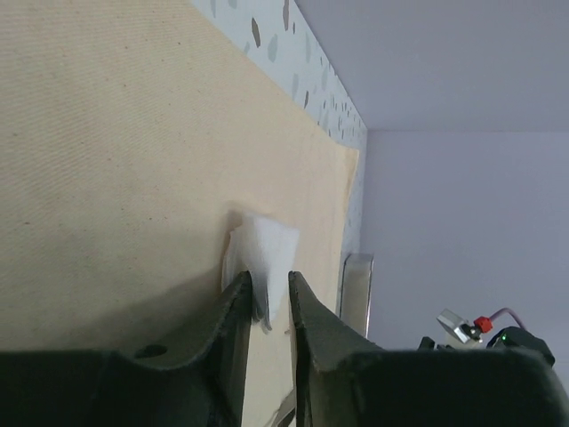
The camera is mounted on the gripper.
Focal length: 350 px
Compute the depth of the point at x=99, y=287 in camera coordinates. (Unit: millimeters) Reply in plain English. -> Seen from the camera, the point at x=99, y=287 lies at a depth of 82mm.
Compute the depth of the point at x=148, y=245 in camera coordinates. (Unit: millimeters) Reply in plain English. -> Seen from the camera, the point at x=148, y=245 lies at a depth of 98mm.
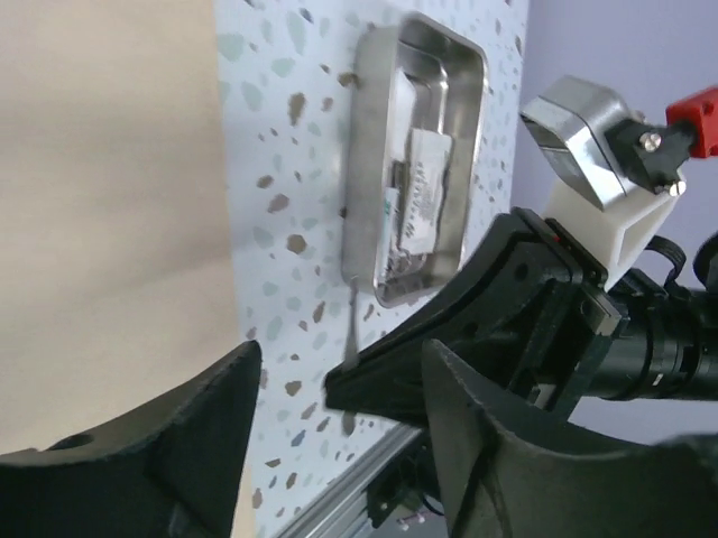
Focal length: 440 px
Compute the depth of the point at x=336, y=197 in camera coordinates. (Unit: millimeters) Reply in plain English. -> Seen from the camera, the point at x=336, y=197 lies at a depth of 372mm.
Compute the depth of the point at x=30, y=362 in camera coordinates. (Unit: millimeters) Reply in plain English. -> Seen from the camera, the point at x=30, y=362 lies at a depth of 219mm.
